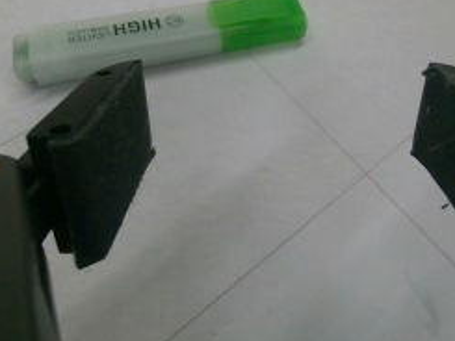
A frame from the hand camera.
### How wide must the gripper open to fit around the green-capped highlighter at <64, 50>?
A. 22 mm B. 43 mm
A

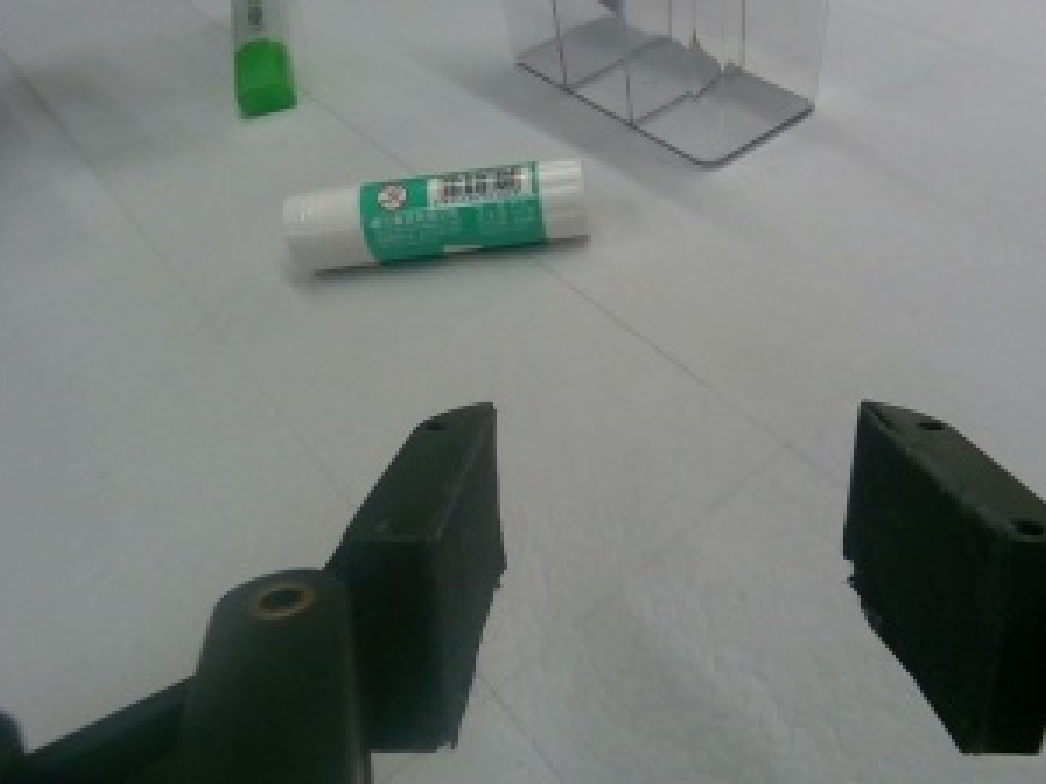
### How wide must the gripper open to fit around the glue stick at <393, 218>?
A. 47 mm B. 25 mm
B

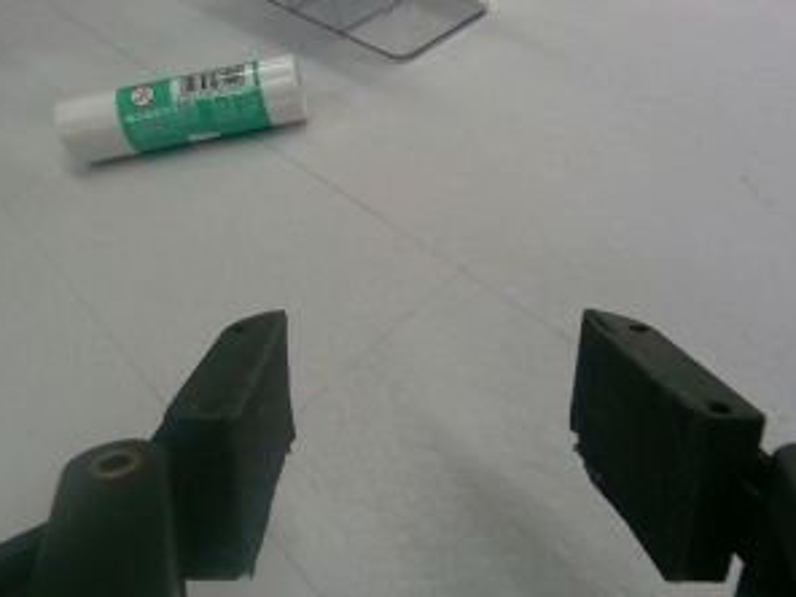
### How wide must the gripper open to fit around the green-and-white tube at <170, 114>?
24 mm

